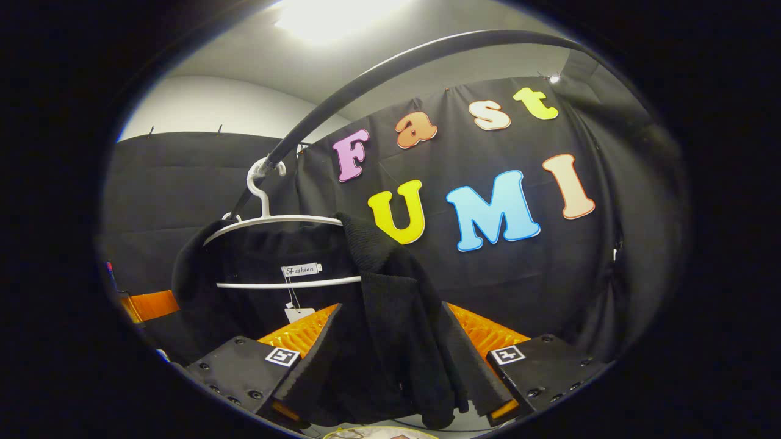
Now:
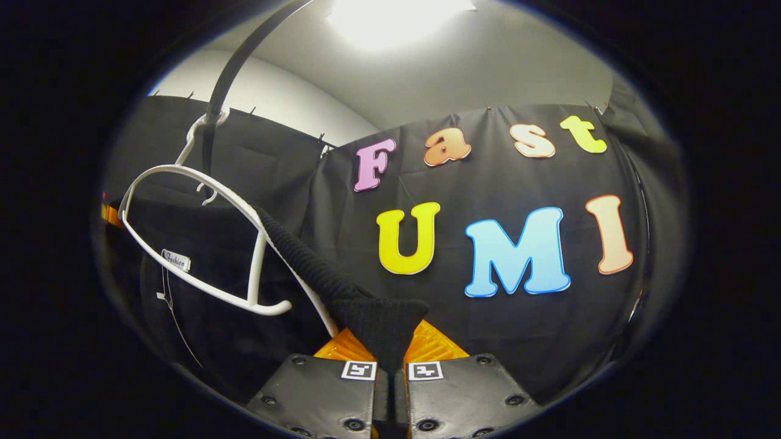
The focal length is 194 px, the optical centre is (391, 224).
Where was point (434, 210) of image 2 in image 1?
[417, 186]
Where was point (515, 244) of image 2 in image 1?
[488, 203]
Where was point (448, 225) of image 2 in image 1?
[430, 196]
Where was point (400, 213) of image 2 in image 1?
[388, 194]
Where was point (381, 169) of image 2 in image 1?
[360, 158]
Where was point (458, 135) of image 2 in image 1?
[423, 117]
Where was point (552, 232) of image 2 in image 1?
[516, 190]
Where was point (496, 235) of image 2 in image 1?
[472, 198]
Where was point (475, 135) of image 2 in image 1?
[438, 116]
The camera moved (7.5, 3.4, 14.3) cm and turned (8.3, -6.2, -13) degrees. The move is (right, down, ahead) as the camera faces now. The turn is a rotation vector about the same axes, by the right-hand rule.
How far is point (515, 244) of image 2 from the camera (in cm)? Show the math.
In image 1: (488, 203)
Lens distortion: too large to triangulate
Depth by eye: about 53.4 cm
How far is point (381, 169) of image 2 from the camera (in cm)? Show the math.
In image 1: (360, 158)
Lens distortion: too large to triangulate
Depth by eye: about 100.7 cm
